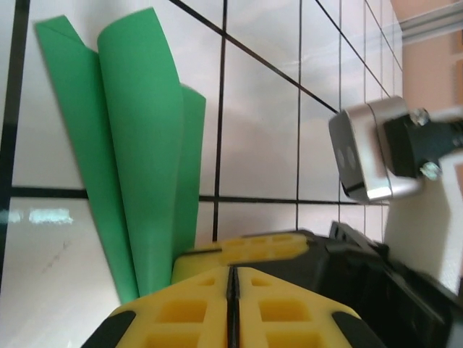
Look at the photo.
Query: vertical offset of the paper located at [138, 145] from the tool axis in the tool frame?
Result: 0.033 metres up
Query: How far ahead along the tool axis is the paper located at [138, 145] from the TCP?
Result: 0.037 metres
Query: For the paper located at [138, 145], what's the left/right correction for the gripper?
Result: 0.038 metres left
